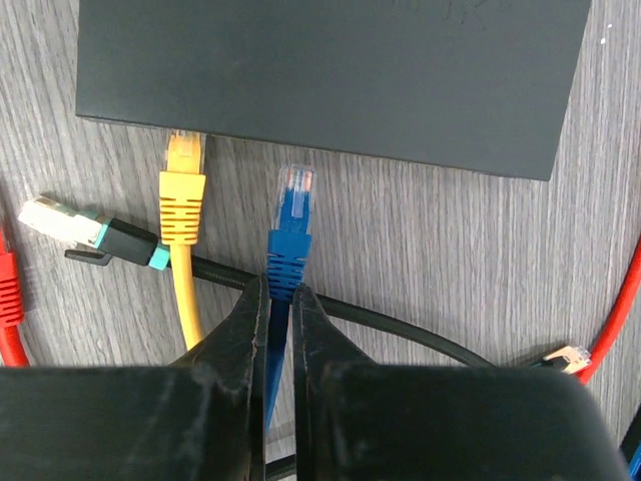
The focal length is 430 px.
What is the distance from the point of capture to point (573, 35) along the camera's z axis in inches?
6.06

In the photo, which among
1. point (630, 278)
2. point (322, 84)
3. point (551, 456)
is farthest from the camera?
point (630, 278)

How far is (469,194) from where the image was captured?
0.183 meters

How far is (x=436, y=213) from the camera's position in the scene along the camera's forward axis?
0.180 meters

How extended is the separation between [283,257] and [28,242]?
8.0 cm

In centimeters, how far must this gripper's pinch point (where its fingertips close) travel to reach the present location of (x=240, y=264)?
1.9

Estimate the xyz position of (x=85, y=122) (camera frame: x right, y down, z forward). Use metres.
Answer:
(-0.072, -0.036, 0.128)

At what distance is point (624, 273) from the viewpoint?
227mm

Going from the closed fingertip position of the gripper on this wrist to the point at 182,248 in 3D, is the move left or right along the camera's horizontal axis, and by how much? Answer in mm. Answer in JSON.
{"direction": "left", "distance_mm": 30}

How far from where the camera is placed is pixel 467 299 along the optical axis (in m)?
0.195

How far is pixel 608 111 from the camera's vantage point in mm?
201

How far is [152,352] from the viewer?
0.490ft

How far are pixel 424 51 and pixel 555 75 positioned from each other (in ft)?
0.174

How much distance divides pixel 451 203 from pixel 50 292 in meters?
0.152

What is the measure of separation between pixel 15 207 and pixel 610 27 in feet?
0.787

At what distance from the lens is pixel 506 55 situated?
146 mm

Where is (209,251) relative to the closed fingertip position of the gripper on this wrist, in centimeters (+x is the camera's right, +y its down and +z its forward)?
(-2.6, -1.4, 0.1)

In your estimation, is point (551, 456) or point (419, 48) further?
point (419, 48)

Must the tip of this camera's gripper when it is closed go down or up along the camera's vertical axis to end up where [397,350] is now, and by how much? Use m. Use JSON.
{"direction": "down", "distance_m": 0.029}

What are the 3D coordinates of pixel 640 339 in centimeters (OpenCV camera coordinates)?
(17.1, 5.3, 24.2)

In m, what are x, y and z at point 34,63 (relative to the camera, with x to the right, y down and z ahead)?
(-0.083, -0.052, 0.120)

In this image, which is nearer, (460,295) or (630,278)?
(460,295)

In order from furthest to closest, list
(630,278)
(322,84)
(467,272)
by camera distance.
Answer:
(630,278), (467,272), (322,84)

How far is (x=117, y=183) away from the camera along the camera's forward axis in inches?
5.30

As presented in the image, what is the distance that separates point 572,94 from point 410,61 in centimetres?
9.9

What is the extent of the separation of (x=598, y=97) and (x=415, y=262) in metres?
0.111

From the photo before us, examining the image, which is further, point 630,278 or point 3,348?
point 630,278
